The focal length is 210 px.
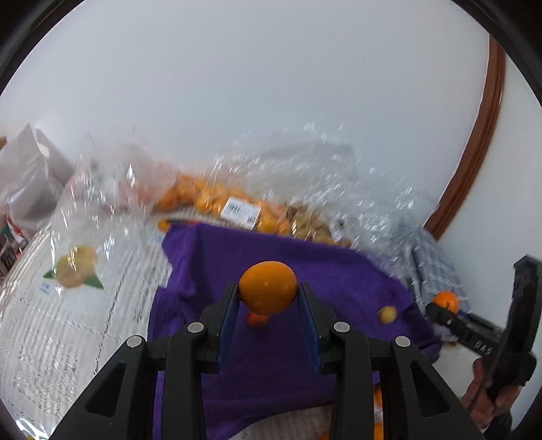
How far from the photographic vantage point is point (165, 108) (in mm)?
291

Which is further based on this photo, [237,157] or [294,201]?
[294,201]

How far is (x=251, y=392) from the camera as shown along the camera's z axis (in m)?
0.135

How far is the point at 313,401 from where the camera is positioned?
0.384 ft

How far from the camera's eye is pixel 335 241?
34.9 cm

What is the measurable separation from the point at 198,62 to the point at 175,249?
1.027ft

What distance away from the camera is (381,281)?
314 mm

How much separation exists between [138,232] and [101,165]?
11.4cm

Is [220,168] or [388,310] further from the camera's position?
[220,168]

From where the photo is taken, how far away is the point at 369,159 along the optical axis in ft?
1.366

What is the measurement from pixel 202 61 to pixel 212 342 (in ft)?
1.288

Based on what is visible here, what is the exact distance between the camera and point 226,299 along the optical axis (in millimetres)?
100

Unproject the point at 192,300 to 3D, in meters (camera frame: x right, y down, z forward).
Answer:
(-0.062, 0.055, 0.160)

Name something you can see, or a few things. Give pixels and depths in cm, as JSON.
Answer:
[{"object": "purple cloth", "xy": [257, 372], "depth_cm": 15.3}]

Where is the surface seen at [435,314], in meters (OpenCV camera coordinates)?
(0.185, 0.089, 0.162)

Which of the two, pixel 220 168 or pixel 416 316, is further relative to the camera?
pixel 220 168

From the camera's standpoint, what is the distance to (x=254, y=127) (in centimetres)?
34.3

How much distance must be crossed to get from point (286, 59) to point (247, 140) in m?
0.172
